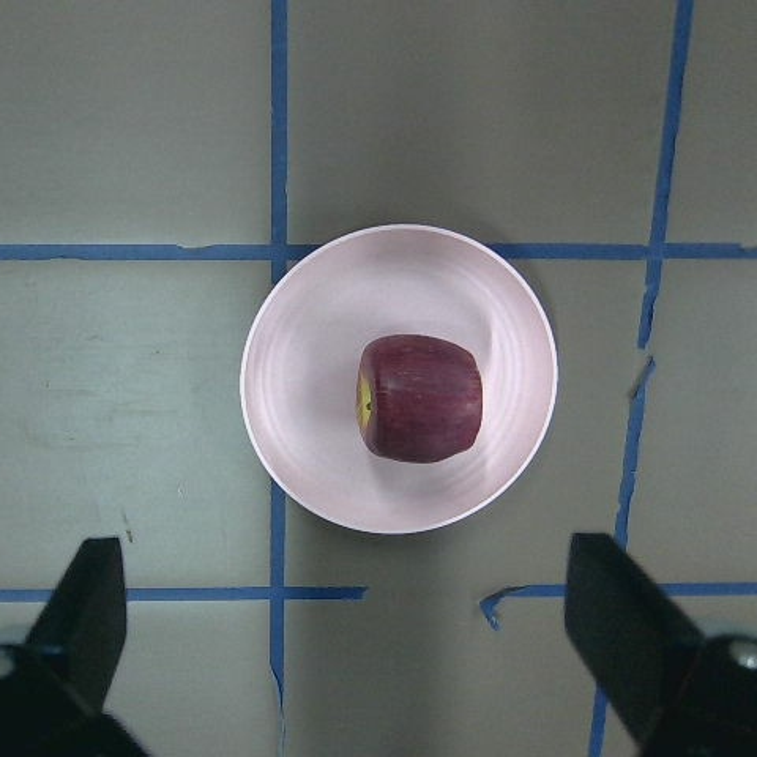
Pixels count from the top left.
Estimate from the photo: is the plate seen at x=311, y=440 more than 65 centimetres from the gripper's fingertips in a straight line?
No
Assuming the gripper does not move, does the apple need to slide leftward to line up with it?
Yes
So if the arm pushes the gripper 40 centimetres forward, do the fingertips end up past the apple or not?
Yes
